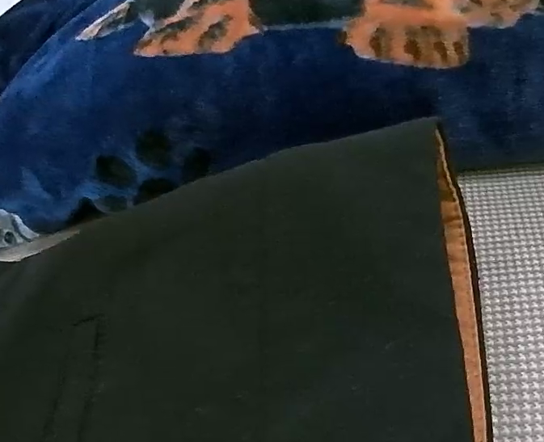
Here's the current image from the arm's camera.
Operator: Is it the spot at pixel [492, 38] or the spot at pixel [338, 328] that's closer to the camera?
(a) the spot at pixel [492, 38]
(b) the spot at pixel [338, 328]
Robot: (b) the spot at pixel [338, 328]
Operator: What's the spatial distance between the spot at pixel [338, 328] and the spot at pixel [50, 191]?
(a) 15.9 in
(b) 8.6 in
Robot: (b) 8.6 in
Operator: depth from camera for the spot at pixel [270, 281]
(a) 11.8 in
(b) 3.0 in
(c) 4.8 in
(d) 7.5 in
Robot: (c) 4.8 in
Operator: Say the depth of the spot at pixel [290, 268].
(a) 7.6 in
(b) 12.2 in
(c) 4.7 in
(d) 19.7 in
Robot: (c) 4.7 in
Operator: What's the depth to the spot at pixel [50, 191]?
(a) 18.6 in
(b) 10.5 in
Robot: (b) 10.5 in
Operator: closer to camera: the spot at pixel [11, 355] or the spot at pixel [347, 204]?
(a) the spot at pixel [347, 204]
(b) the spot at pixel [11, 355]
Robot: (a) the spot at pixel [347, 204]
Operator: How far are the spot at pixel [270, 281] and the spot at pixel [11, 355] from each other?
(a) 4.3 in
(b) 2.9 in
Robot: (a) 4.3 in
Operator: The spot at pixel [347, 204] is how far from the spot at pixel [290, 268], in inches?
Robot: 0.8 in
